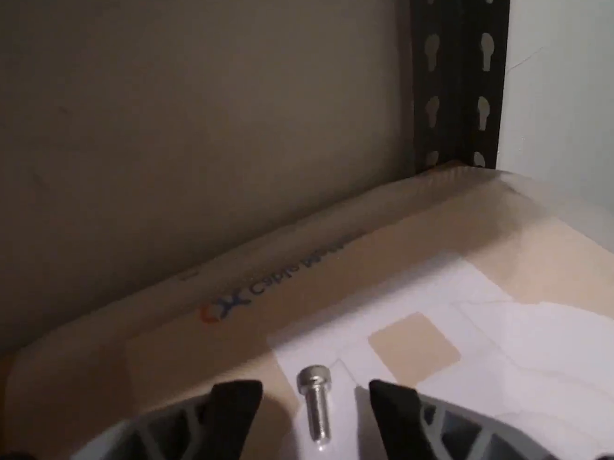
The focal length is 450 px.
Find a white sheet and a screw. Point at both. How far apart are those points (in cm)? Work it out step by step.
White sheet: pixel (483, 388), depth ≈ 13.1 cm
Screw: pixel (316, 401), depth ≈ 13.7 cm
Offset in the image plane ≈ 5.0 cm
Depth offset = 13.7 - 13.1 = 0.6 cm
Distance = sqrt(offset in the image plane^2 + depth offset^2) = sqrt(5.0^2 + 0.6^2) = 5.0 cm
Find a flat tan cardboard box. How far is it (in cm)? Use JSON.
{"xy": [84, 382], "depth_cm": 16.0}
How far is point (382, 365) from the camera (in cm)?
14.4
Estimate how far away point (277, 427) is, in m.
0.13
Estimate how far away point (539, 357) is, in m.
0.14
